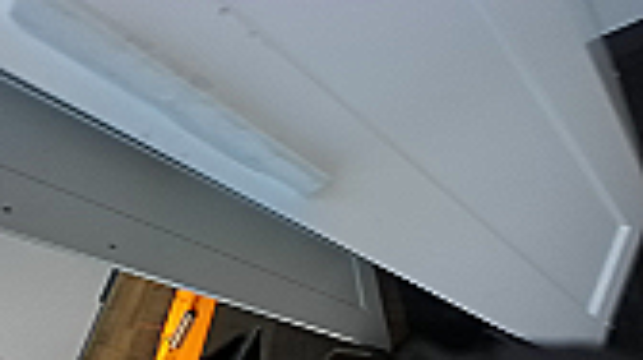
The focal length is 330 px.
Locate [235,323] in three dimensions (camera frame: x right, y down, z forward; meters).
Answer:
(-0.380, 0.694, 1.642)

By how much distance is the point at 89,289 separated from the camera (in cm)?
181.6

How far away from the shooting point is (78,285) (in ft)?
5.856

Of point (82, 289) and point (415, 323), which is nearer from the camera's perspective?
point (415, 323)

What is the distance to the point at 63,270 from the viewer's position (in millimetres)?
1753

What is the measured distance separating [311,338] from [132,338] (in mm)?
1609

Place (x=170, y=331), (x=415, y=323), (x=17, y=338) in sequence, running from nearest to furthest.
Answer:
1. (x=415, y=323)
2. (x=17, y=338)
3. (x=170, y=331)

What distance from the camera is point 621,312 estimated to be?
2.448 ft

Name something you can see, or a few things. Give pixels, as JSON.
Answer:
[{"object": "long white handle", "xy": [181, 101]}]

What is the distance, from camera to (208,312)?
182.6 cm

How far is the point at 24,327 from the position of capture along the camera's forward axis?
1.621 meters

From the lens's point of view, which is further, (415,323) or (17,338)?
(17,338)

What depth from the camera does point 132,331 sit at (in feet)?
7.587

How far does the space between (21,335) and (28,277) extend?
0.888 ft

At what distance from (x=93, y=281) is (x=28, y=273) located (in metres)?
0.291

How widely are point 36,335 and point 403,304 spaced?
5.876ft

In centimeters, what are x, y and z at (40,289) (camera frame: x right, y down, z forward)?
(-138.3, 54.0, 168.2)

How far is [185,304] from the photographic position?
1990mm
